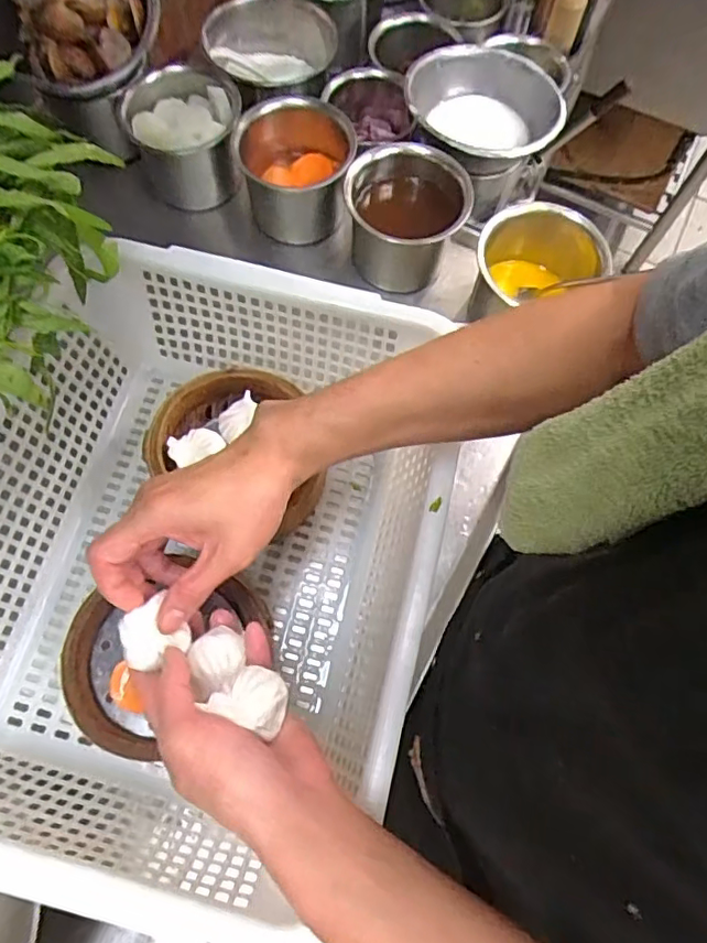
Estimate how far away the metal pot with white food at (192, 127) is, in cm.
61.3
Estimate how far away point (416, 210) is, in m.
0.53
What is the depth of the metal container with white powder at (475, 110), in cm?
66.1
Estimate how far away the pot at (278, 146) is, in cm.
60.4
